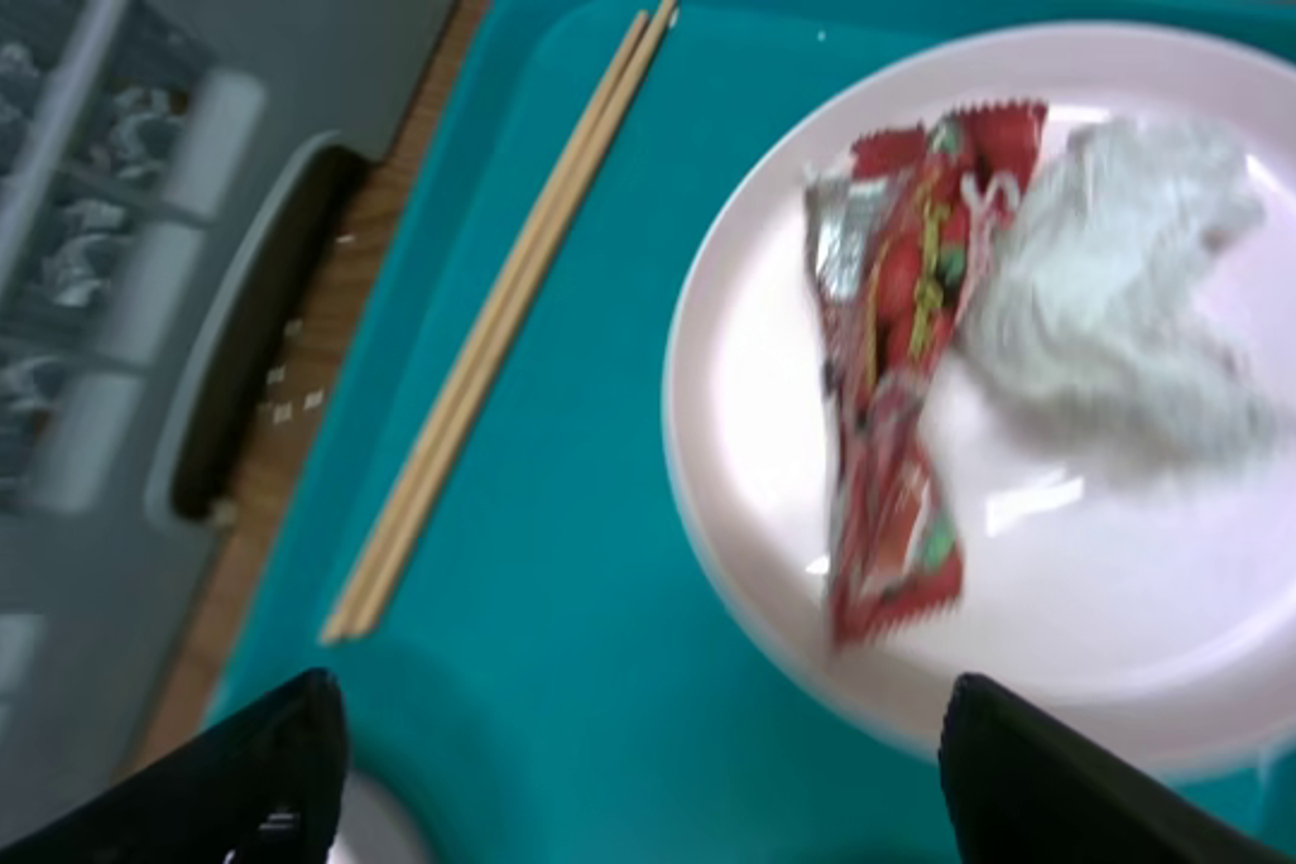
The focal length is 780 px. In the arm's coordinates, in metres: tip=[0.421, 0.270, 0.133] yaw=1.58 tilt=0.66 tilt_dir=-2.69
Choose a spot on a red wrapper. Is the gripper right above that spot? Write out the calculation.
Red wrapper: at (901, 361)
Where the gripper would land: (778, 631)
Offset right in the picture ≈ 0.033 m
Offset up in the picture ≈ 0.066 m
Picture right, in the arm's axes = (cos(yaw), sin(yaw)) = (cos(1.58), sin(1.58)) = (-0.009, 1.000)
Picture up, in the arm's axes = (-sin(yaw), cos(yaw)) = (-1.000, -0.009)
Move = offset right × picture right + offset up × picture up = 0.033 × (-0.009, 1.000) + 0.066 × (-1.000, -0.009) = (-0.066, 0.032) m
New position = tip + move = (0.421, 0.270) + (-0.066, 0.032) = (0.355, 0.302) m
Length of the move = √((-0.066)² + 0.032²) = 0.073 m
Lined up (within 0.02 m)? 0.073 ≥ 0.02, so no
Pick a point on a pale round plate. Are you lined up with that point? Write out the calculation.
Pale round plate: at (1225, 601)
Where the gripper would land: (778, 631)
Offset right in the picture ≈ 0.101 m
Offset up in the picture ≈ 0.008 m
Picture right, in the arm's axes = (cos(yaw), sin(yaw)) = (cos(1.58), sin(1.58)) = (-0.009, 1.000)
Picture up, in the arm's axes = (-sin(yaw), cos(yaw)) = (-1.000, -0.009)
Move = offset right × picture right + offset up × picture up = 0.101 × (-0.009, 1.000) + 0.008 × (-1.000, -0.009) = (-0.009, 0.101) m
New position = tip + move = (0.421, 0.270) + (-0.009, 0.101) = (0.412, 0.371) m
Length of the move = √((-0.009)² + 0.101²) = 0.101 m
Lined up (within 0.02 m)? 0.101 ≥ 0.02, so no
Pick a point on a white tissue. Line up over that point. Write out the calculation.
White tissue: at (1129, 289)
Where the gripper would land: (778, 631)
Offset right in the picture ≈ 0.088 m
Offset up in the picture ≈ 0.085 m
Picture right, in the arm's axes = (cos(yaw), sin(yaw)) = (cos(1.58), sin(1.58)) = (-0.009, 1.000)
Picture up, in the arm's axes = (-sin(yaw), cos(yaw)) = (-1.000, -0.009)
Move = offset right × picture right + offset up × picture up = 0.088 × (-0.009, 1.000) + 0.085 × (-1.000, -0.009) = (-0.086, 0.087) m
New position = tip + move = (0.421, 0.270) + (-0.086, 0.087) = (0.335, 0.357) m
Length of the move = √((-0.086)² + 0.087²) = 0.122 m
Lined up already (within 0.02 m)? 0.122 ≥ 0.02, so no
